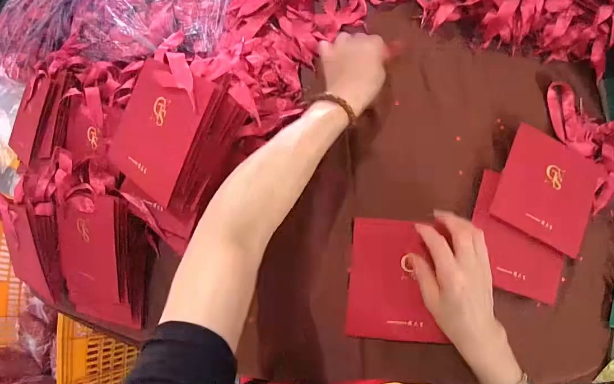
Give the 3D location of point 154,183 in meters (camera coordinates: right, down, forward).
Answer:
(-0.170, -0.010, 0.358)

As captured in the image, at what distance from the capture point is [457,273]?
0.944ft

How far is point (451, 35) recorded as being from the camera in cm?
44.4

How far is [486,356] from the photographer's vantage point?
0.876 ft

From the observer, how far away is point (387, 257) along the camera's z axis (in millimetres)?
382

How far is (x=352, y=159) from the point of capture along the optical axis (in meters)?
0.427

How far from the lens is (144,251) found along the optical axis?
1.413 feet

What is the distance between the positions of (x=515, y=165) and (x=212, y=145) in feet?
1.189

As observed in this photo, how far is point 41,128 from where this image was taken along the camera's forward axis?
1.364ft

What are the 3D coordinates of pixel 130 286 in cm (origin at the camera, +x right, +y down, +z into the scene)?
(-24.0, 12.3, 40.8)

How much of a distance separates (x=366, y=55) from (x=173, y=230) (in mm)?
301

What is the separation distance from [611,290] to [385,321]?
12.92 inches

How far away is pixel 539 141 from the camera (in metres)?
0.372

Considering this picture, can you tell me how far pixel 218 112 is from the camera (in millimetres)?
350

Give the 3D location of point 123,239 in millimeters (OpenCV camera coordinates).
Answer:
(-238, 59, 396)
